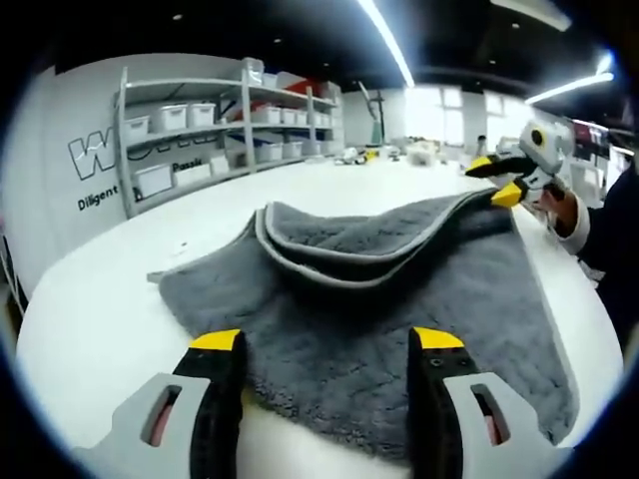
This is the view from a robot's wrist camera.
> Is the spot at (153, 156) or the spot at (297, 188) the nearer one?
the spot at (297, 188)
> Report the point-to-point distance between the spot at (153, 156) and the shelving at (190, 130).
0.67 m
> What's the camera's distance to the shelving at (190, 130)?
1.51 m
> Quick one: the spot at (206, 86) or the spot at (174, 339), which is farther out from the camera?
the spot at (206, 86)
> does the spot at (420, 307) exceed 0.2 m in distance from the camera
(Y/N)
N
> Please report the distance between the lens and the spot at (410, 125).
4.63 m
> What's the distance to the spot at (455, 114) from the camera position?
3.86 m
